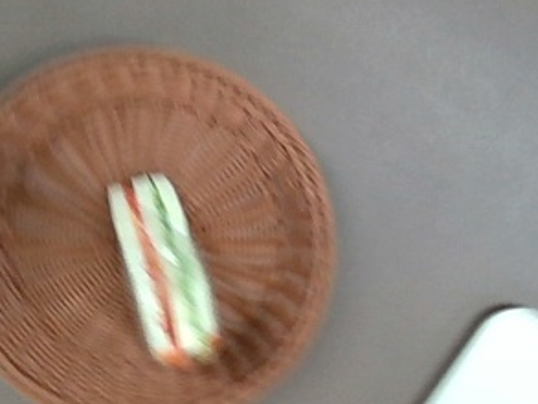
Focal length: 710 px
**Question:** Estimate the sandwich at pixel (162, 267)'s real width, not how big it looks in the image. Tell me briefly.
**Answer:** About 5.1cm, judging by the image.

**Question:** What's the z-distance of the sandwich at pixel (162, 267) from the camera? Tell me briefly.
**Answer:** Roughly 49.8cm from the viewpoint.

**Question:** Give the 3D distance separating the basket at pixel (24, 322) and the sandwich at pixel (162, 267). Tell me briefly.
**Answer:** About 14.7cm.

